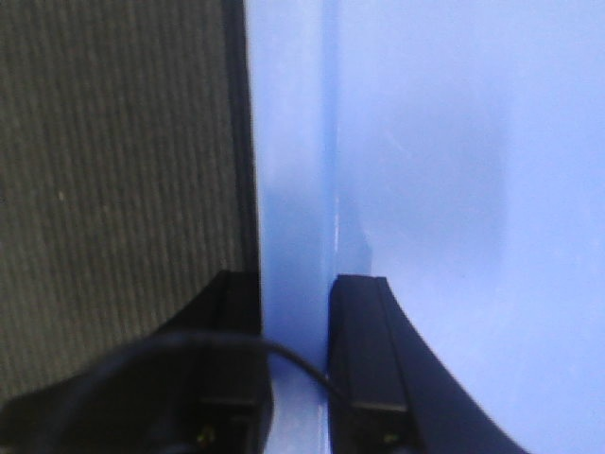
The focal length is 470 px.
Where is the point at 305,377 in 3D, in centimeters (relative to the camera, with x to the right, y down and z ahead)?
(0.3, 3.6, 9.7)

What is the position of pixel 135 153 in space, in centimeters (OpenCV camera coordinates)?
(-3.9, -1.3, 11.6)

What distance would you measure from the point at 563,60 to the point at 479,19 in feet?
0.074

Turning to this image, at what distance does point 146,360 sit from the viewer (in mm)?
75

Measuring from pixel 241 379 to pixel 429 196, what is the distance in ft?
0.224

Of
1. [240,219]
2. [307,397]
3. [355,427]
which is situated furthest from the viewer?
[240,219]

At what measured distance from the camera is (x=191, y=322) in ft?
0.285

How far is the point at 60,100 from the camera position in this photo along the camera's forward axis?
0.114 metres

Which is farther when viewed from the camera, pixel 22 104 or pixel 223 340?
pixel 22 104

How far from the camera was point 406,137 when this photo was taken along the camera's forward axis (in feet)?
0.379

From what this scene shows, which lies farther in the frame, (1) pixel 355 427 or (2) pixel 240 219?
(2) pixel 240 219

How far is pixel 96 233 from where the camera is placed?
0.121m

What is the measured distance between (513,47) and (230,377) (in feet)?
0.315

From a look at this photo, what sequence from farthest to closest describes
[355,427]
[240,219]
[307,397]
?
[240,219], [307,397], [355,427]

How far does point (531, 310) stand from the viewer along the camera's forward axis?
0.126 m

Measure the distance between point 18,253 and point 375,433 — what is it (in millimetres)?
100

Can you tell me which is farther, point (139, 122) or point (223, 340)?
point (139, 122)

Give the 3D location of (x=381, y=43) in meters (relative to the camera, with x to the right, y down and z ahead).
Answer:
(0.021, -0.038, 0.110)

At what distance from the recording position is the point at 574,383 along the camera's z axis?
0.423ft

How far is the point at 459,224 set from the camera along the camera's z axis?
0.398 feet

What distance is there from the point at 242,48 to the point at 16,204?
0.227 ft

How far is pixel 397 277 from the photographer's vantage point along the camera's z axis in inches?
4.93
